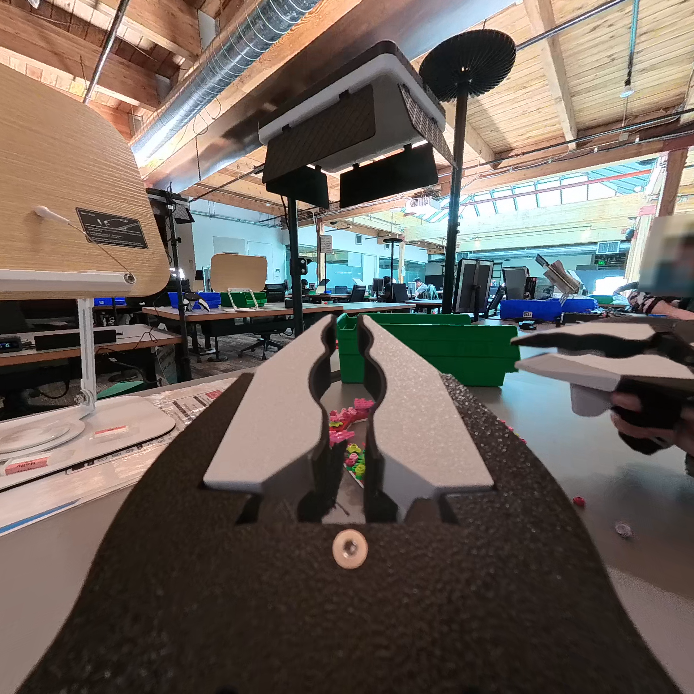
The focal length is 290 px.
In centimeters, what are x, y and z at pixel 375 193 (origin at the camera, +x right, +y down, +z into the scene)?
(6.1, -32.6, 61.8)

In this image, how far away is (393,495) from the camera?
0.245ft

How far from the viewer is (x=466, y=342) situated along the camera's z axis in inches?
17.81

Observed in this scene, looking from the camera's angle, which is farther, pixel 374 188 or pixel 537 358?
pixel 374 188

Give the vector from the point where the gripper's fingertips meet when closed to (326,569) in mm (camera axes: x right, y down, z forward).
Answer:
(-3, 51, -105)

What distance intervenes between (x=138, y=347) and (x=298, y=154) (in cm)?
126.8

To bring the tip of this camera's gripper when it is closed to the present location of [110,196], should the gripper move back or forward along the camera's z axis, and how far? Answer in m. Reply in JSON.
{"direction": "forward", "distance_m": 0.206}

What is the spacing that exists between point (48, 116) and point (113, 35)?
3.40 meters

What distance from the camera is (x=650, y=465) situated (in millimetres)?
269

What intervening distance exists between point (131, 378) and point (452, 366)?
3513mm

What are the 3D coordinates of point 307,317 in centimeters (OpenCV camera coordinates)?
(-29.8, -22.2, 219.5)

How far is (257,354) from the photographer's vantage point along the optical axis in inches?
157.83

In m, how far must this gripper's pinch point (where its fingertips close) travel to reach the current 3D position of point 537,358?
0.18

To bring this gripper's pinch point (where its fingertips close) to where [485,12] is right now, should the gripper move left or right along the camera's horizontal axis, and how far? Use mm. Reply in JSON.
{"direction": "right", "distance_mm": 766}

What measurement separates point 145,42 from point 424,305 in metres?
4.30

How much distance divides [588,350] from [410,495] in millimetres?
269

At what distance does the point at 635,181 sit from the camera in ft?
16.35

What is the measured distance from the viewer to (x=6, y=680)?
119mm

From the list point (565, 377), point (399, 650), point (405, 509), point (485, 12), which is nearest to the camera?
point (399, 650)

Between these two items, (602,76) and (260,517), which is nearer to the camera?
(260,517)

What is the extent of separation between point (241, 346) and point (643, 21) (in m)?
5.77

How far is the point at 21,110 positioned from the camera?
0.968 feet

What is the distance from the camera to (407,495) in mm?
69

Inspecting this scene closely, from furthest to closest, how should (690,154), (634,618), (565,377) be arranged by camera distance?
(690,154) → (565,377) → (634,618)

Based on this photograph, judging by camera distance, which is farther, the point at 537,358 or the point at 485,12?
the point at 485,12

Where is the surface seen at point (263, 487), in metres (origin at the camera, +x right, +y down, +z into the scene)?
(-0.018, 0.031, 0.063)

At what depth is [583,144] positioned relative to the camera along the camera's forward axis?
4740 mm
